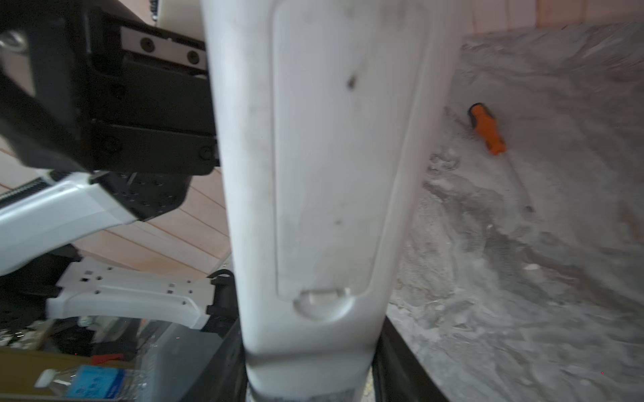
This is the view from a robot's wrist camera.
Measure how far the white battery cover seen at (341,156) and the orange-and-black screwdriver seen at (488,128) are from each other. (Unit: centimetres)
Approx. 43.3 centimetres

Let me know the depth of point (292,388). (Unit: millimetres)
Approx. 81 millimetres

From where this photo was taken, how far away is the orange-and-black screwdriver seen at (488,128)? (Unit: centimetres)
Approx. 36.0 centimetres

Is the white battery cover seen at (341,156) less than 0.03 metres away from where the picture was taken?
No

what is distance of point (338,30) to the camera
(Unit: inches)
Approx. 1.5 inches

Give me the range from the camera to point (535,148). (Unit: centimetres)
Approx. 32.3 centimetres

